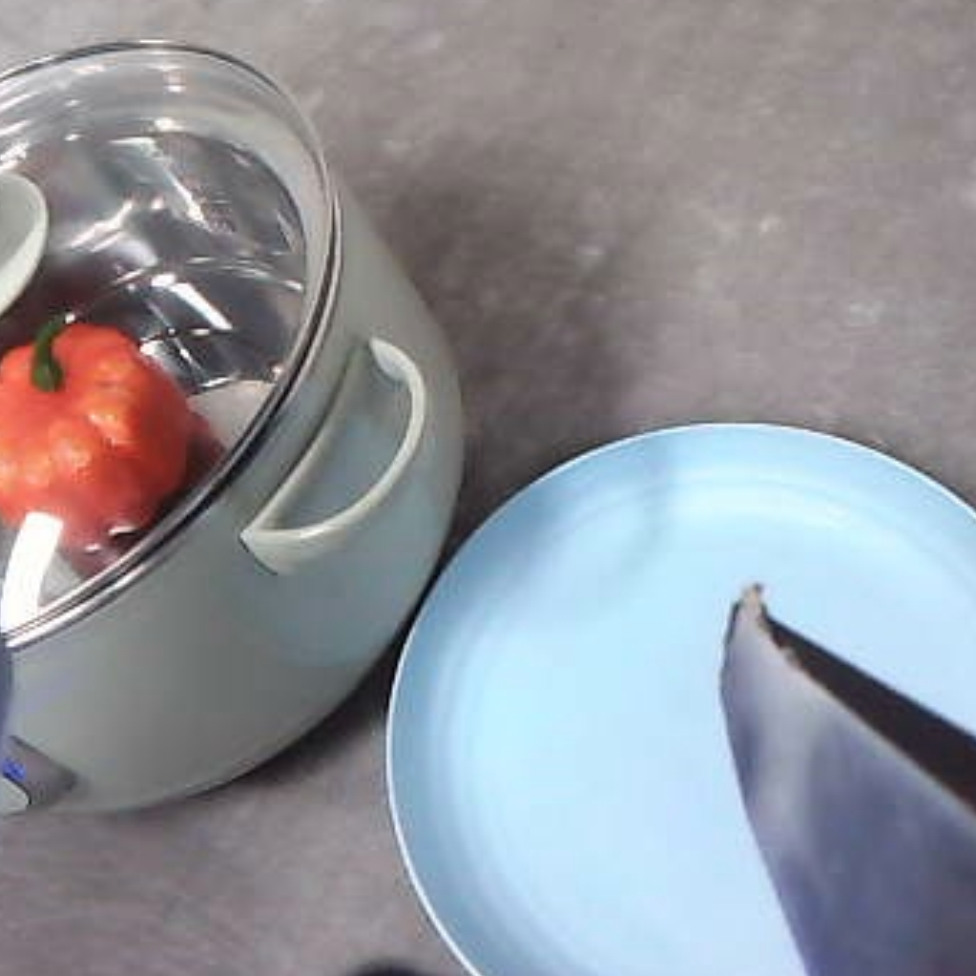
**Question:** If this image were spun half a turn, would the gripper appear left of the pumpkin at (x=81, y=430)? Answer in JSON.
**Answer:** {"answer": "yes"}

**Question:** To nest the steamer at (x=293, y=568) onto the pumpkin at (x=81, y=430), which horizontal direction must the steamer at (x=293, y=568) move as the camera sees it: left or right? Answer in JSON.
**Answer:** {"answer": "left"}

